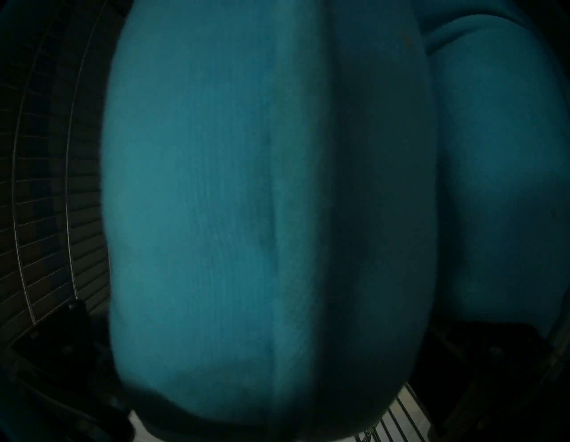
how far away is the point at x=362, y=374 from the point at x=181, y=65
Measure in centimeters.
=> Estimated: 7.2 centimeters.
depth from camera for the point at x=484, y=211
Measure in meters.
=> 0.051 meters from the camera.
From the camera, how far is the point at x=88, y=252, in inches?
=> It's about 9.5 inches away.
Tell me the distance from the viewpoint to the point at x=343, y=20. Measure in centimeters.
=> It's roughly 3.6 centimeters from the lens.
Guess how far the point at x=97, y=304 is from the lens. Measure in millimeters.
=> It's 260 millimeters away.
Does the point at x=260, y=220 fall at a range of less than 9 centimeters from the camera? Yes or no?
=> Yes
